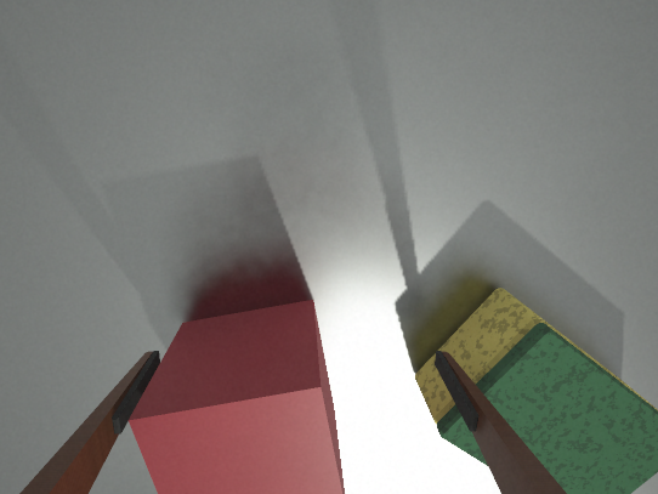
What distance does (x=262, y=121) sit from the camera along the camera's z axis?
0.141m

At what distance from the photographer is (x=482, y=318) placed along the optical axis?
0.164m

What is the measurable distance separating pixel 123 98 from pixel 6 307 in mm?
99

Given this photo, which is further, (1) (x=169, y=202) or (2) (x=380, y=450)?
(2) (x=380, y=450)

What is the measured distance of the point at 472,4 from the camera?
0.442 ft

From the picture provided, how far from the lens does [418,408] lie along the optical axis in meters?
0.188

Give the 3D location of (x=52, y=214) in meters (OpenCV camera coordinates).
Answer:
(-0.105, -0.012, 0.146)

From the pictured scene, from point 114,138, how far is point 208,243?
50 millimetres

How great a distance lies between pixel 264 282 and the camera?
16.1cm

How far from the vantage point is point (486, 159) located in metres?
0.152

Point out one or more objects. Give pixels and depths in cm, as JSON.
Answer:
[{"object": "block", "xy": [244, 427], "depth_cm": 11.5}, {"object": "sponge", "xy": [554, 404], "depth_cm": 14.6}]

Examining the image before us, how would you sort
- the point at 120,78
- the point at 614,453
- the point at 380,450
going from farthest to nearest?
the point at 380,450
the point at 614,453
the point at 120,78

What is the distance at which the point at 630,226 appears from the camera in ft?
0.543

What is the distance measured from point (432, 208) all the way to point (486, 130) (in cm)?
3.4

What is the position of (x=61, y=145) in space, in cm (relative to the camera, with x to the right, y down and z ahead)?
(-9.6, -3.7, 13.9)

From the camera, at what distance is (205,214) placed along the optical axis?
5.93 inches

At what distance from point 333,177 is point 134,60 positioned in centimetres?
8.0
